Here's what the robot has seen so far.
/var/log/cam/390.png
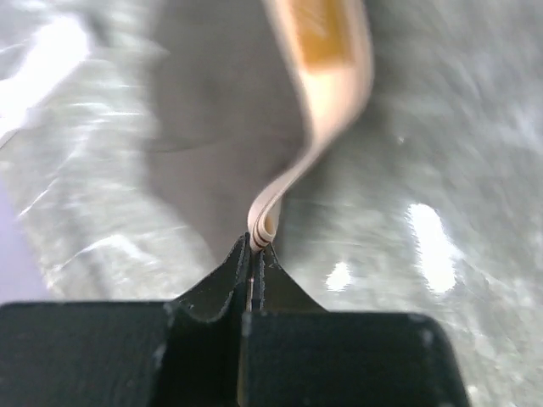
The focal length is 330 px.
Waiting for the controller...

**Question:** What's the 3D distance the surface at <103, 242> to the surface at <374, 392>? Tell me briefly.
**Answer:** Approximately 44.1 centimeters.

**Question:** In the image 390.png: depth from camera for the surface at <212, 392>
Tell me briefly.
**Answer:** Its depth is about 6.0 centimeters.

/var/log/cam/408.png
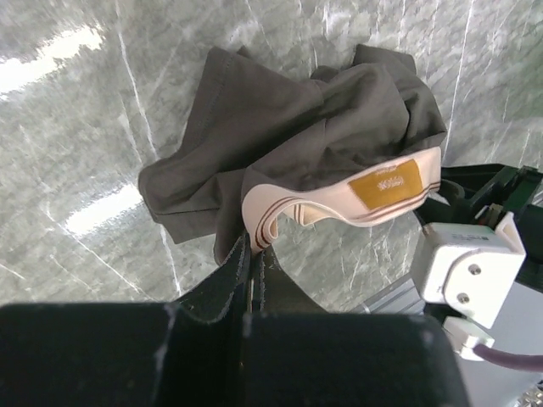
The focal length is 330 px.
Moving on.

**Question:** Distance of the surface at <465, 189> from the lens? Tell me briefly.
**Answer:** Roughly 24.3 centimeters from the viewpoint.

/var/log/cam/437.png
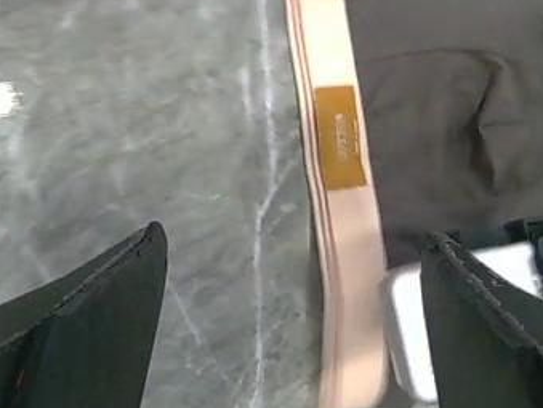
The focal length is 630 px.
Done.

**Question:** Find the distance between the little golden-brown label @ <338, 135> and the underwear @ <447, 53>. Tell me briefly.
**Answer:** About 9.5 centimeters apart.

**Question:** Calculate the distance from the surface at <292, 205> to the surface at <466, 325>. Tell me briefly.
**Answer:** About 24.0 centimeters, straight-line.

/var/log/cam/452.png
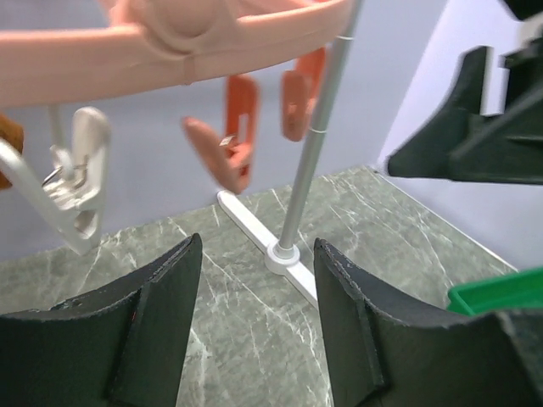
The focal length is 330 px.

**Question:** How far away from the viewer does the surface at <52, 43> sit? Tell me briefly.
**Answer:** 7.9 centimeters from the camera.

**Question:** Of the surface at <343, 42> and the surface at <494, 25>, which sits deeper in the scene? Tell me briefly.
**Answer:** The surface at <494, 25> is farther.

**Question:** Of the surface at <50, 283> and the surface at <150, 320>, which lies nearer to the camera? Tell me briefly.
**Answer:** The surface at <150, 320> is the nearer one.

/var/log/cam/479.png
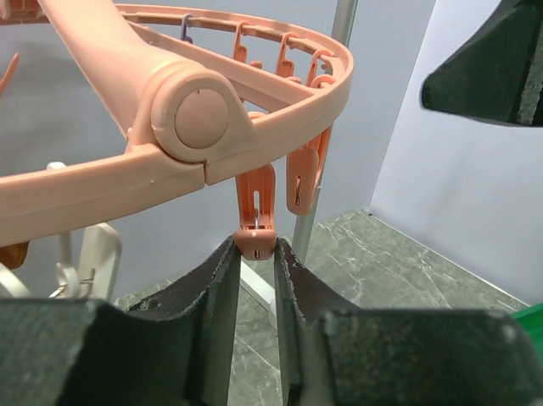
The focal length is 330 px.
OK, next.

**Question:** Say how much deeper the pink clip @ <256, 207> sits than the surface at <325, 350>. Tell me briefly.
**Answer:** It's 11.2 centimeters deeper.

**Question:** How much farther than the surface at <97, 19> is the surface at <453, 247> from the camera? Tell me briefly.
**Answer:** The gap is 70.4 centimeters.

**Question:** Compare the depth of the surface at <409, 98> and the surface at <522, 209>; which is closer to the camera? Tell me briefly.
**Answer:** The surface at <522, 209> sits closer.

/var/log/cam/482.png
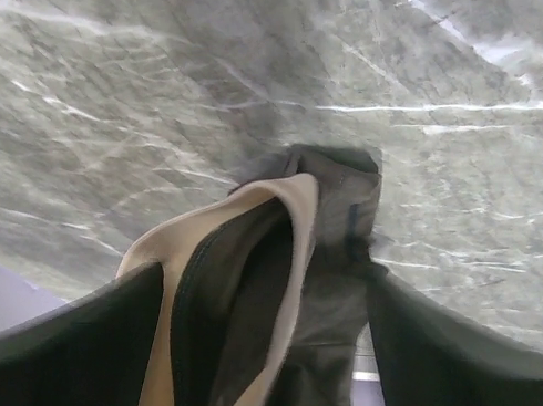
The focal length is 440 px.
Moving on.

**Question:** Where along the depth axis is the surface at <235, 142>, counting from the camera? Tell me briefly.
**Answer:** Looks like 22.5 centimeters.

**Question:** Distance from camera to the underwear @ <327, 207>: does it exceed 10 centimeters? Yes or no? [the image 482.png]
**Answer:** yes

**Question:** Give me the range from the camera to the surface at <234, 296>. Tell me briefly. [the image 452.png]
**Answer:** 49.8 centimeters from the camera.

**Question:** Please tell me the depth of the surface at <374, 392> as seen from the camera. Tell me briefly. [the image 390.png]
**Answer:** Roughly 2.9 centimeters from the viewpoint.

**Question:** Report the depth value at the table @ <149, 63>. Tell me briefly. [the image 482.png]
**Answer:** I'd estimate 19.2 centimeters.

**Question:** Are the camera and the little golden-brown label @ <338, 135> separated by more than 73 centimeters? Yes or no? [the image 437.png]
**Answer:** no

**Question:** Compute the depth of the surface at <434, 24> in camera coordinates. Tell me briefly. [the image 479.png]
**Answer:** 74.3 centimeters from the camera.

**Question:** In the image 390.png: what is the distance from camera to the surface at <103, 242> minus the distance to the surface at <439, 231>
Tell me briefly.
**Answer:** 21.0 centimeters farther.

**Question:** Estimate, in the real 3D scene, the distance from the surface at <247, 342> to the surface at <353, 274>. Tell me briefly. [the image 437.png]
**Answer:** 7.0 centimeters or so.

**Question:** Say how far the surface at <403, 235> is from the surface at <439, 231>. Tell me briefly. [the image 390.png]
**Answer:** Approximately 2.2 centimeters.

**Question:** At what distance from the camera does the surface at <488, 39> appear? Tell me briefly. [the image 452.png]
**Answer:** It's about 68.3 centimeters away.

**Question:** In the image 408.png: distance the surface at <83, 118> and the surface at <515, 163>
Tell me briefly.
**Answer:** Around 44.8 centimeters, point to point.

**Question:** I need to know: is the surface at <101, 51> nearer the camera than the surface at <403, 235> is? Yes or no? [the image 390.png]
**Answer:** no

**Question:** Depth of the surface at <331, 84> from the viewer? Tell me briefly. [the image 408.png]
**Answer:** About 23.5 centimeters.

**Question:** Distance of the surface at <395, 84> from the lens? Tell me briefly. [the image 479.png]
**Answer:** Estimated at 78.1 centimeters.

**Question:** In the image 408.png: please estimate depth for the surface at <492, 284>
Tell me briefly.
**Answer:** Looks like 17.5 centimeters.

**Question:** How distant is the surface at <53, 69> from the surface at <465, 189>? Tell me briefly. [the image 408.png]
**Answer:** Straight line: 28.8 centimeters.

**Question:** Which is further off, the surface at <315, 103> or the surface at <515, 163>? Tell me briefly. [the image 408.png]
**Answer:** The surface at <515, 163>, I'd say.

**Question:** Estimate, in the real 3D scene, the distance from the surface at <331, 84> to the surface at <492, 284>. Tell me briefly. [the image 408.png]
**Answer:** Close to 16.0 centimeters.

